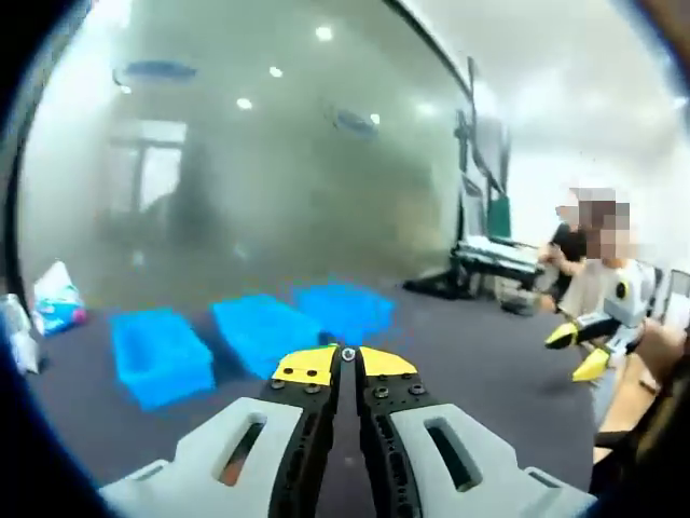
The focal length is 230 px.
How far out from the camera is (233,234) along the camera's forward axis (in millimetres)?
470

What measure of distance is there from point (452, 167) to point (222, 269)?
1302 millimetres

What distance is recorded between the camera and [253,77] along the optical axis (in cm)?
41.7

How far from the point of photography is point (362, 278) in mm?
784

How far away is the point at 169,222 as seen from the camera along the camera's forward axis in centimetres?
36.1

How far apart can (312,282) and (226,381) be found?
42.4 cm

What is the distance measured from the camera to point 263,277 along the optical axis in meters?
0.536

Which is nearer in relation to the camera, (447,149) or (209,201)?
(209,201)

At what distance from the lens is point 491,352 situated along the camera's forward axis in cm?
33.4

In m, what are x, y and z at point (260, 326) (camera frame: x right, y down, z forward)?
(-0.139, 0.110, 0.314)

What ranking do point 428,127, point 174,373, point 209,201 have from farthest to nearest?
1. point 428,127
2. point 209,201
3. point 174,373

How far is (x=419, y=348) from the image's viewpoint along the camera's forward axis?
1.229 feet

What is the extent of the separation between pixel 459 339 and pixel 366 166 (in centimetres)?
59.2

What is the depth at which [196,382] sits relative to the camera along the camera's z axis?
18.4 centimetres

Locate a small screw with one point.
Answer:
(348, 353)

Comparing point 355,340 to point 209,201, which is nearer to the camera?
point 355,340

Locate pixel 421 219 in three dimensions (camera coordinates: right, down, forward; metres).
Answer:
(0.314, -0.154, 1.006)

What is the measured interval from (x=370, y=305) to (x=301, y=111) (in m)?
0.533
